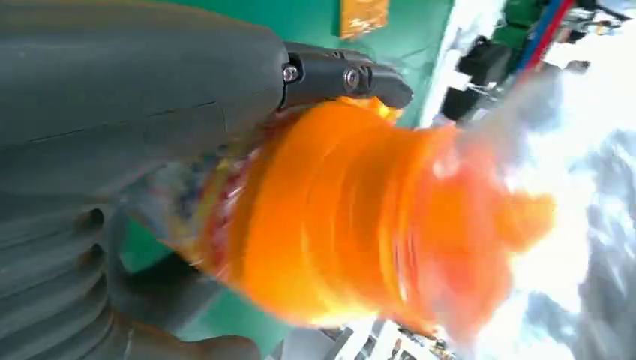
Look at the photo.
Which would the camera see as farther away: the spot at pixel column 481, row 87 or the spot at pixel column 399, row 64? The spot at pixel column 481, row 87.
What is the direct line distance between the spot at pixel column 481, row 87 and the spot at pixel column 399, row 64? 39 cm.
